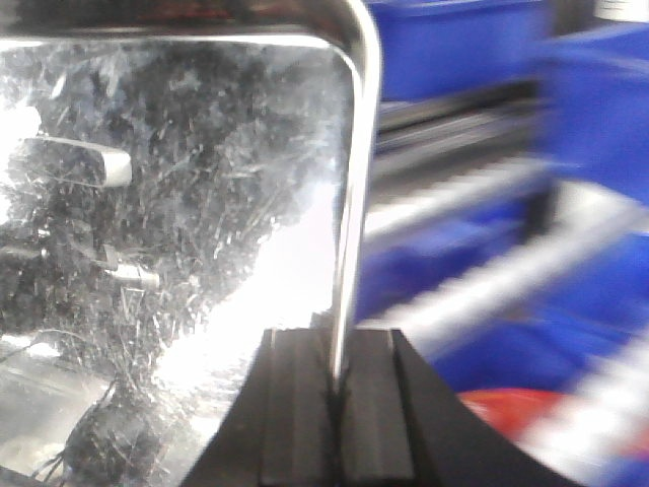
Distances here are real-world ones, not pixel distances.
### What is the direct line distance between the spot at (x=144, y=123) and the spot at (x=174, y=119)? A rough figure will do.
1 cm.

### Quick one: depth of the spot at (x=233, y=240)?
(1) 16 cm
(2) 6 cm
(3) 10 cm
(1) 16 cm

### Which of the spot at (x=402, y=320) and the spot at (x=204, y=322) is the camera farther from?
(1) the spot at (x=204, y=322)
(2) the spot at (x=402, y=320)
(2) the spot at (x=402, y=320)

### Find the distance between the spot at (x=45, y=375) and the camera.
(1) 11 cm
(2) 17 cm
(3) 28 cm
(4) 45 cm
(2) 17 cm

